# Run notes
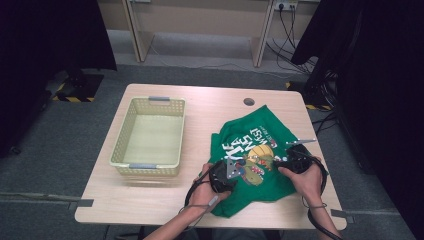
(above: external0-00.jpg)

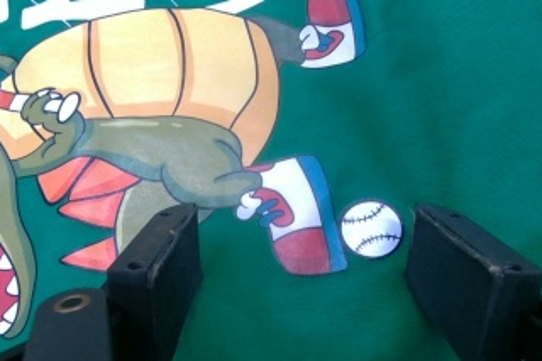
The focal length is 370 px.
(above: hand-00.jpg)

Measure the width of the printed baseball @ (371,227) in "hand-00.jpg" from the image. 1.9cm
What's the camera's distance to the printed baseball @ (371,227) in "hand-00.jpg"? 11.3cm
